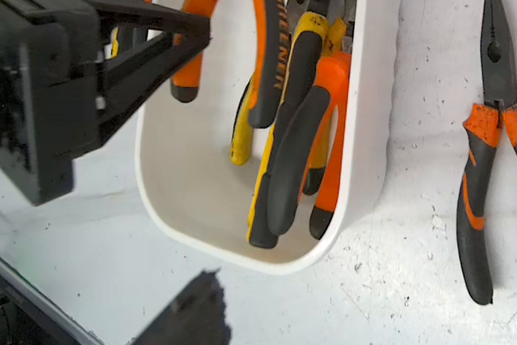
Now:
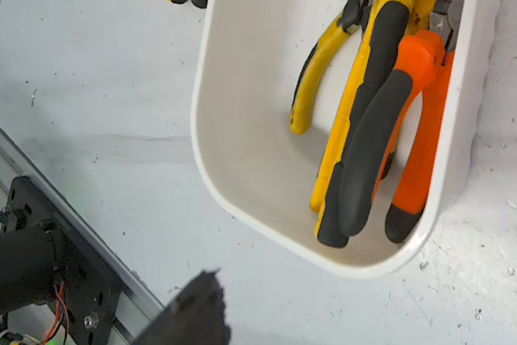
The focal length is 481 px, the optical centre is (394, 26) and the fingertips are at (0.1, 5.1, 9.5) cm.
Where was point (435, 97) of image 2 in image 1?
[344, 104]
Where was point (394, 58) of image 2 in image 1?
[312, 77]
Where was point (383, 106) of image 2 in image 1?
[304, 119]
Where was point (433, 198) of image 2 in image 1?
[343, 191]
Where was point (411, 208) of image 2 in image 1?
[329, 206]
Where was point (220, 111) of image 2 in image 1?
[163, 151]
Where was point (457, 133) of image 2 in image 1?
[362, 133]
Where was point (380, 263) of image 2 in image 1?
[305, 256]
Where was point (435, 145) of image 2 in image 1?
[342, 144]
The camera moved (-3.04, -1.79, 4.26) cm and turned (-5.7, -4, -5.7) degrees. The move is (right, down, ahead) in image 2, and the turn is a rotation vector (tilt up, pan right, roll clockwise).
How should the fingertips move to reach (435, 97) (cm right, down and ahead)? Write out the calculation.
Same point in image 1: (344, 104)
Lens distortion: small
Corrected for the turn = (344, 104) rotated by (5.7, 4, 5.7) degrees = (373, 52)
Shift in x = 373 − 435 = -62 px
Pixels from centre = 373 − 394 = -21 px
Depth = (focal length × move right − pixels from centre × move ahead) ÷ shift = (481 × (-3.04) − (-21) × 4.26) ÷ (-62) = (-1462.24 − (-89.46)) ÷ (-62) = -1372.78 ÷ (-62) = 22.1 cm
Right of the camera ≈ 1.9 cm
Down from the camera ≈ 3.1 cm
From the fingertips = (right, down, depth) − fingertips = (1.9, 3.1, 22.1) − (0.1, 5.1, 9.5) = (1.8, -2.0, 12.6) cm
Between the fingers? no
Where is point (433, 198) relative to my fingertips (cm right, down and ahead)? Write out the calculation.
Same point in image 1: (343, 191)
Lens distortion: small
Corrected for the turn = (343, 191) rotated by (5.7, 4, 5.7) degrees = (364, 134)
Shift in x = 364 − 433 = -69 px
Pixels from centre = 364 − 394 = -30 px
Depth = (focal length × move right − pixels from centre × move ahead) ÷ shift = (481 × (-3.04) − (-30) × 4.26) ÷ (-69) = (-1462.24 − (-127.8)) ÷ (-69) = -1334.44 ÷ (-69) = 19.3 cm
Right of the camera ≈ 1.5 cm
Down from the camera ≈ 6.4 cm
From the fingertips = (right, down, depth) − fingertips = (1.5, 6.4, 19.3) − (0.1, 5.1, 9.5) = (1.4, 1.3, 9.8) cm
Between the fingers? no
